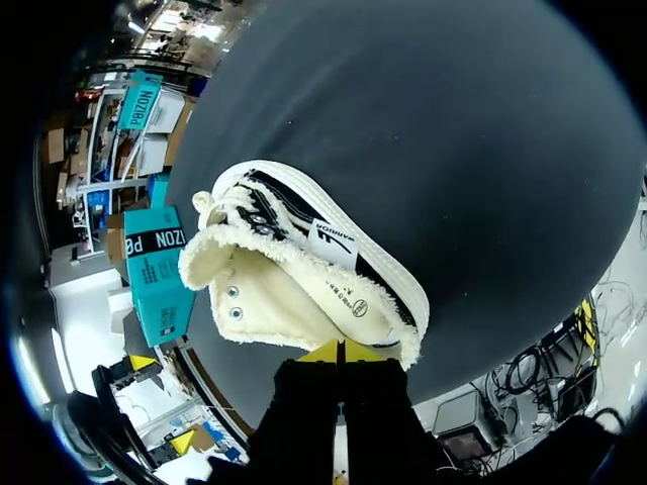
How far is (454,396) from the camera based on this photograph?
77.2cm

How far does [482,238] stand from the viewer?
0.129m

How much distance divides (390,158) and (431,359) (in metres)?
0.177

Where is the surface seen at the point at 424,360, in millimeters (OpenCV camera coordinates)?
(79, 94, 167)

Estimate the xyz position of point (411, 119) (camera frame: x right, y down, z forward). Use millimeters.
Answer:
(60, -111, 138)

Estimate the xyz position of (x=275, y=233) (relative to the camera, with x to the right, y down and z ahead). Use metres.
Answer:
(-0.035, -0.013, 0.117)

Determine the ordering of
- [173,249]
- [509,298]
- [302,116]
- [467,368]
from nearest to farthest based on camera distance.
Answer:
[509,298] < [467,368] < [302,116] < [173,249]

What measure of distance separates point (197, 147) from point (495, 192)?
47.9cm

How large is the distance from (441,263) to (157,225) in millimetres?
517

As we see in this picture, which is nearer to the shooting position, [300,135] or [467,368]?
[467,368]

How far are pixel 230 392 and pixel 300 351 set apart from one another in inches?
15.38

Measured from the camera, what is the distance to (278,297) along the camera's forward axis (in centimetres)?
15.5

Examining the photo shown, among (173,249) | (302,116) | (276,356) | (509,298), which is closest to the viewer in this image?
(509,298)

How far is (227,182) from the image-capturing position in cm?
17.5

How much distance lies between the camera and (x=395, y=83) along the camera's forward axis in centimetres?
13.5

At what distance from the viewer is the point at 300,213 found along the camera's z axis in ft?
0.500

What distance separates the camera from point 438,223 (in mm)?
145

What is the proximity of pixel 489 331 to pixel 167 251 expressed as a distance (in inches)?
20.45

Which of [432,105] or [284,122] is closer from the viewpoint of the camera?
[432,105]

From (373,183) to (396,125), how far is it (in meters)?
0.055

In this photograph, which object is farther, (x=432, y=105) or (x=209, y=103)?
(x=209, y=103)

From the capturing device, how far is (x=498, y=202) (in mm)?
118

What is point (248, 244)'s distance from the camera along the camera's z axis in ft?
0.333
